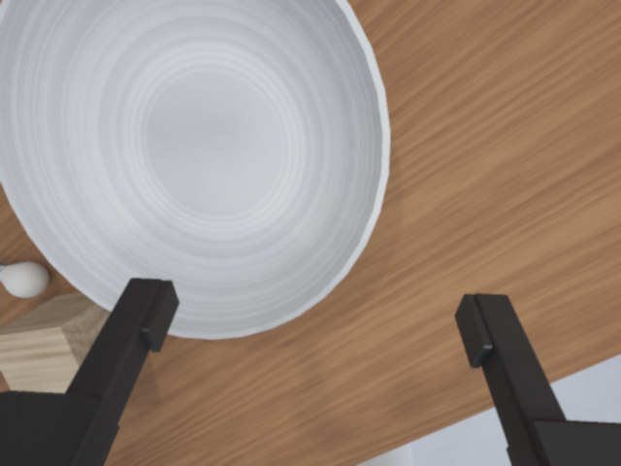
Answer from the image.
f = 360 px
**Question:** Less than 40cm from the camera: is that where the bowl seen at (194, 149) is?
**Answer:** yes

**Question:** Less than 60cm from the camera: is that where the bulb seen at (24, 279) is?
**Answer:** yes

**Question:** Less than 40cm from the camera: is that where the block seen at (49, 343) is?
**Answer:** yes

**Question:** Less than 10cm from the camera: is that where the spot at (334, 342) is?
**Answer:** no

